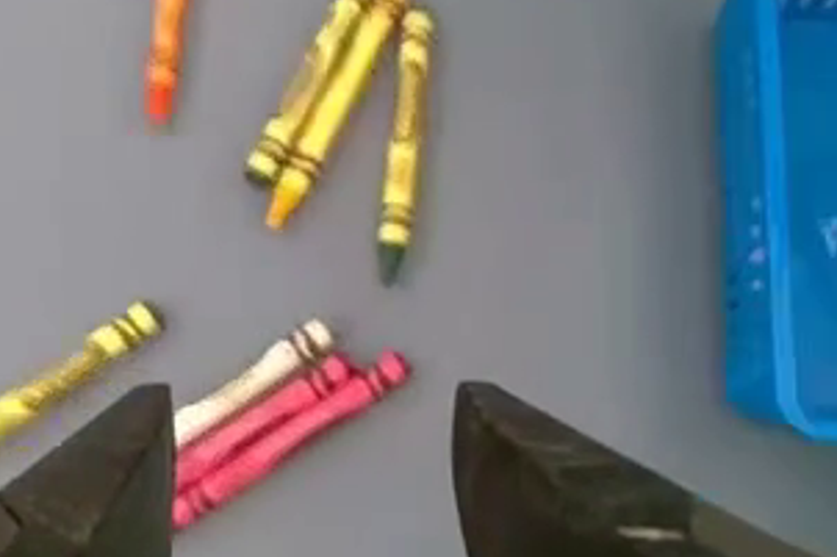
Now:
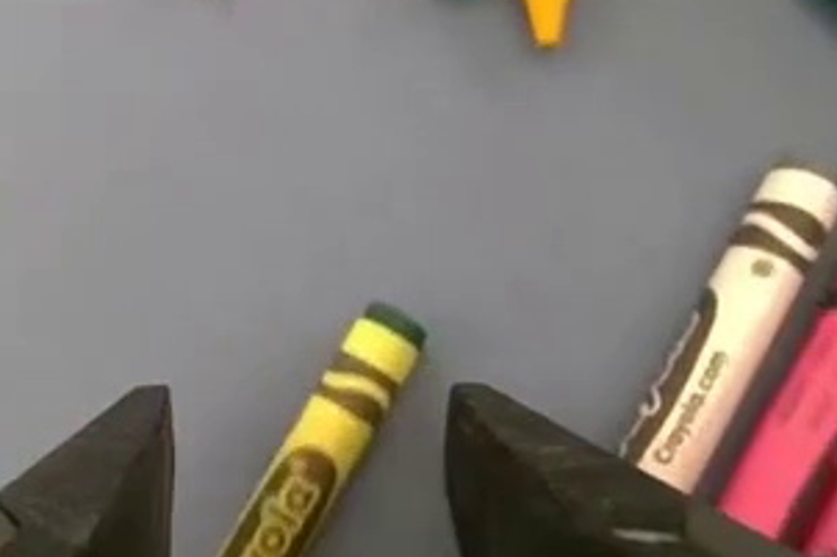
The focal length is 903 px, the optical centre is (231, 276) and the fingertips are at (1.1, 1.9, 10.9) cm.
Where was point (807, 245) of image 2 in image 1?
[308, 351]
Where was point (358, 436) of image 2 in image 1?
[118, 347]
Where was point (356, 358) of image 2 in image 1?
[130, 318]
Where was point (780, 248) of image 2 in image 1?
[297, 348]
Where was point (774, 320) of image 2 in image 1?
[281, 373]
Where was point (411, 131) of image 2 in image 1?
[203, 236]
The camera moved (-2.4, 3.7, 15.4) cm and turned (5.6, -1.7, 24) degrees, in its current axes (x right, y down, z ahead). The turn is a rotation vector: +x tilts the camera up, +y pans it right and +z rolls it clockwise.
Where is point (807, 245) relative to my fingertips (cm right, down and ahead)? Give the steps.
Same point in image 1: (308, 351)
Lens distortion: small
Corrected for the turn = (308, 351) rotated by (-5.6, 1.7, -24) degrees = (378, 395)
Shift in x = 378 - 807 = -429 px
Pixels from centre = 378 - 231 = 147 px
Depth = (focal length × move right - pixels from centre × move ahead) / shift = (903 × (-2.4) - 147 × 15.4) / (-429) = (-2167.2 - 2263.8) / (-429) = -4431 / (-429) = 10.3 cm
Right of the camera = (x - centre x) × depth / focal length = (807 - 231) × 10.3 / 903 = 6.6 cm
Down from the camera = (y - centre y) × depth / focal length = (245 - 276) × 10.3 / 903 = -0.4 cm
From the fingertips = (right, down, depth) - fingertips = (6.6, -0.4, 10.3) - (1.1, 1.9, 10.9) = (5.5, -2.3, -0.6) cm
Would closing now pinch that exact spot? no
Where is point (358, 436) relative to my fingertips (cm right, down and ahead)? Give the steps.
Same point in image 1: (118, 347)
Lens distortion: small
Corrected for the turn = (118, 347) rotated by (-5.6, 1.7, -24) degrees = (200, 469)
Shift in x = 200 - 358 = -158 px
Pixels from centre = 200 - 231 = -31 px
Depth = (focal length × move right - pixels from centre × move ahead) / shift = (903 × (-2.4) - (-31) × 15.4) / (-158) = (-2167.2 - (-477.4)) / (-158) = -1689.8 / (-158) = 10.7 cm
Right of the camera = (x - centre x) × depth / focal length = (358 - 231) × 10.7 / 903 = 1.5 cm
Down from the camera = (y - centre y) × depth / focal length = (436 - 276) × 10.7 / 903 = 1.9 cm
From the fingertips = (right, down, depth) - fingertips = (1.5, 1.9, 10.7) - (1.1, 1.9, 10.9) = (0.4, 0.0, -0.2) cm
Would closing now pinch that exact spot? yes
